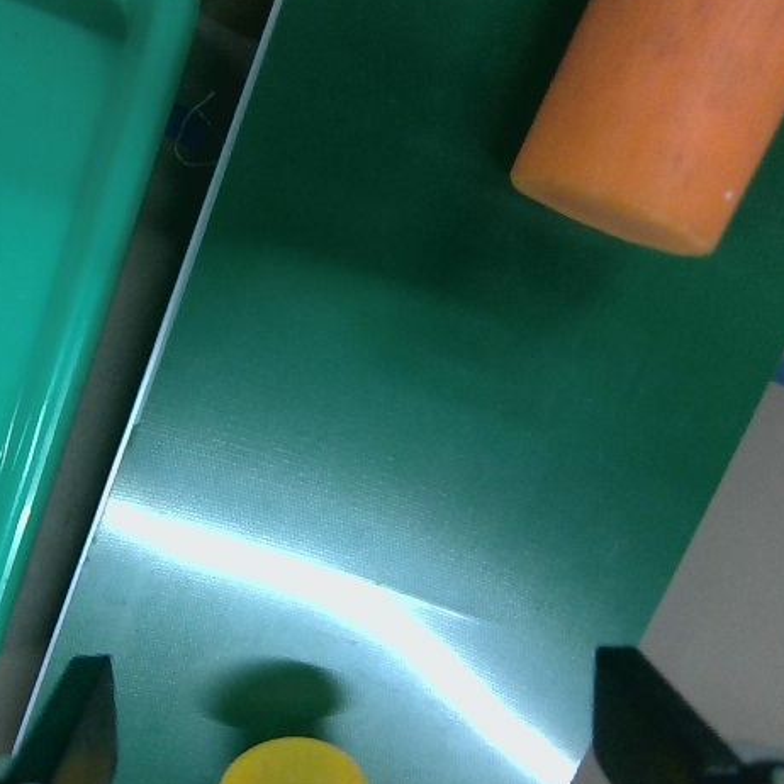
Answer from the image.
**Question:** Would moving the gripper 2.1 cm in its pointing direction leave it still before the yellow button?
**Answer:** Yes.

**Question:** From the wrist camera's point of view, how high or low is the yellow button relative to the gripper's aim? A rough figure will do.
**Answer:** Shift 4 cm down to line up.

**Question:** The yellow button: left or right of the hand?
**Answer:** From what I can see, left.

